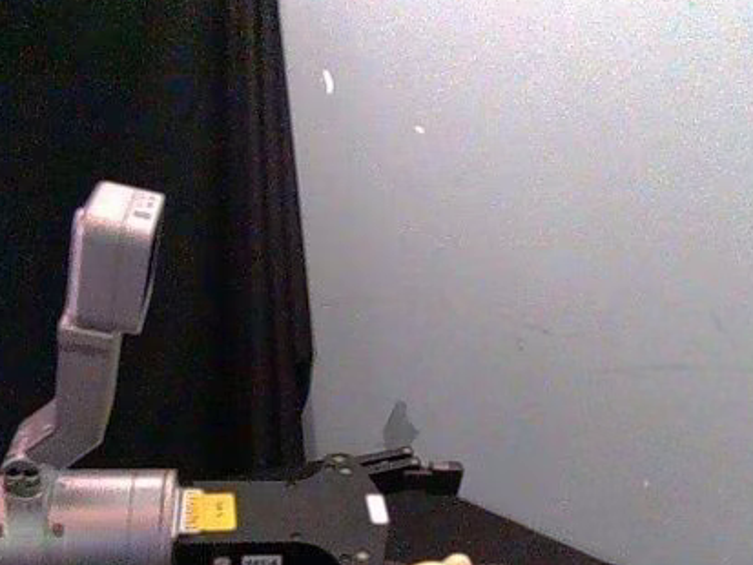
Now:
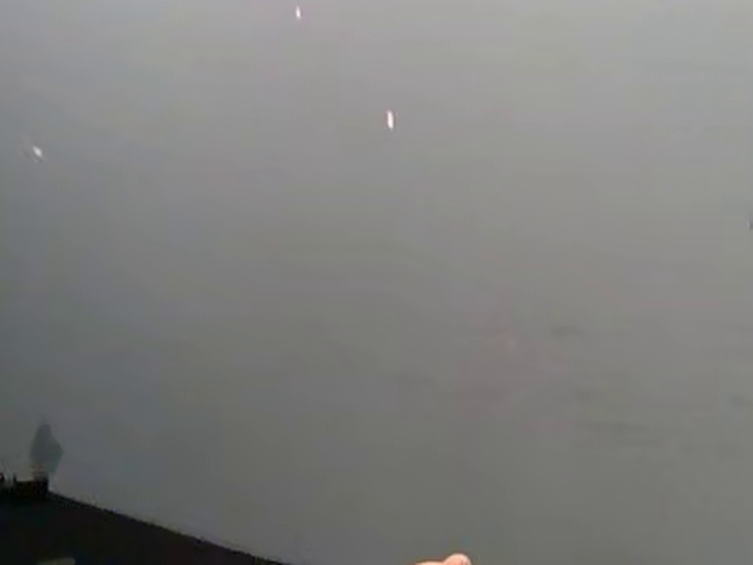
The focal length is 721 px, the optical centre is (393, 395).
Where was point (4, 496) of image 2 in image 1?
[419, 483]
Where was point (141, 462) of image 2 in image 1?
[501, 451]
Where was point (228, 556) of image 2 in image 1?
out of view
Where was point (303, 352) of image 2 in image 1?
[723, 342]
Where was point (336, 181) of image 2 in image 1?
out of view
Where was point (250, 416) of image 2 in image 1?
[641, 412]
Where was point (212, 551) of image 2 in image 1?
[581, 557]
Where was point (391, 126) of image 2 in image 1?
out of view
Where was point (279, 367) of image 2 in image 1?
[687, 358]
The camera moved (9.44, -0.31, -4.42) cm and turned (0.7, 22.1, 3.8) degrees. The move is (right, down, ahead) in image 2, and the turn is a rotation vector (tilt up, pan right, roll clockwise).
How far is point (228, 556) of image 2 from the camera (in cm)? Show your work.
In image 1: out of view, so can't triangulate
Estimated depth ≈ 63.9 cm
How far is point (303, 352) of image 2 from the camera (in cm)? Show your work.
In image 1: (723, 342)
Lens distortion: small
Corrected for the turn = (723, 342) rotated by (-0.7, -22.1, -3.8) degrees = (421, 344)
Shift in x = 421 - 303 = 118 px
Pixels from centre = 421 - 393 = 28 px
Depth = (focal length × move right - pixels from centre × move ahead) / shift = (721 × 9.44 - 28 × (-4.42)) / 118 = (6806.24 - (-123.76)) / 118 = 6930 / 118 = 58.7 cm
